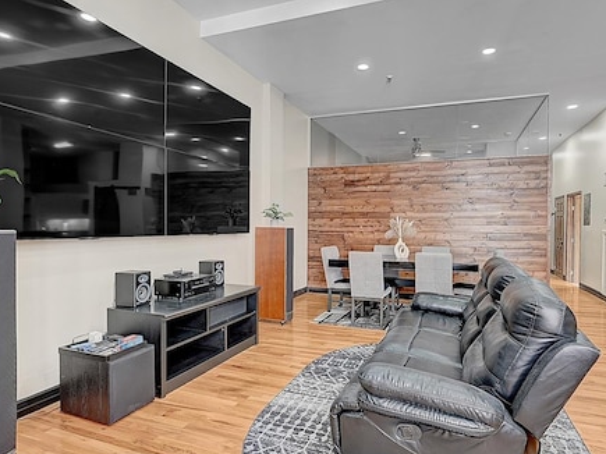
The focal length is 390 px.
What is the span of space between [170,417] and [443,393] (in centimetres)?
185

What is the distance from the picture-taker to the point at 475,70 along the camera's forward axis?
4845 mm

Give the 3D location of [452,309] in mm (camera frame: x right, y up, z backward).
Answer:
(1254, -694, -3150)

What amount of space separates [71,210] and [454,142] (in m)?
5.42

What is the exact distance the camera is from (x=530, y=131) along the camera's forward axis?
607 cm

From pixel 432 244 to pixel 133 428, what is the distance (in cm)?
509

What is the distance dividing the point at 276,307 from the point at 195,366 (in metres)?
1.77

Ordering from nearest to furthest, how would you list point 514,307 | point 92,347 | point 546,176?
point 514,307 → point 92,347 → point 546,176

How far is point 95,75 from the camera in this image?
295cm

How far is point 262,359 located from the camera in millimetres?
3580

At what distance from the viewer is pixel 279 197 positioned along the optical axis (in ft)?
19.3

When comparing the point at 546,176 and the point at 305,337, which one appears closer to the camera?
the point at 305,337

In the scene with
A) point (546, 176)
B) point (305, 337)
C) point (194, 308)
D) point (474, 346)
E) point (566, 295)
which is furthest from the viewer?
point (566, 295)

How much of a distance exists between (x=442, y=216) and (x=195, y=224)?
401cm

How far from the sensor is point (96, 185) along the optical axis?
117 inches

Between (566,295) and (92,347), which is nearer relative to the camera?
(92,347)

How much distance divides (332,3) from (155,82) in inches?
70.4

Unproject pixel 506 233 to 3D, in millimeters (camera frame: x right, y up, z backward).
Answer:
(3170, -100, -5794)

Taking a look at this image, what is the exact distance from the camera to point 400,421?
1.60 meters

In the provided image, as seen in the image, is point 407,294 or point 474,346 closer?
point 474,346

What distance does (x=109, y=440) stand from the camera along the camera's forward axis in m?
2.32

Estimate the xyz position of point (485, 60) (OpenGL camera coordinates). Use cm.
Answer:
(222, 202, -455)

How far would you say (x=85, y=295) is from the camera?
306cm
